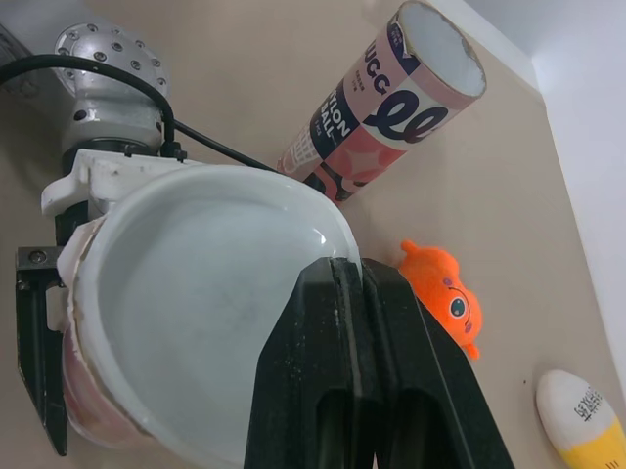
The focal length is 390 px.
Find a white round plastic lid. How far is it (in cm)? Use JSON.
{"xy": [194, 263], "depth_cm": 9.8}
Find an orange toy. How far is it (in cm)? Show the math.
Location: (431, 271)
Edge pixels: (413, 242), (475, 338)
Apparent span = √((475 − 413)² + (338 − 242)²) = 114 px
Real span ≈ 9.3 cm
Distance from the camera = focal length × real span ÷ apparent span = 390 × 9.3 ÷ 114 = 31.8 cm
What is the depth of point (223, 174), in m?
0.10
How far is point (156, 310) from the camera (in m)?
0.09
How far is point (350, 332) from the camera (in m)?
0.07
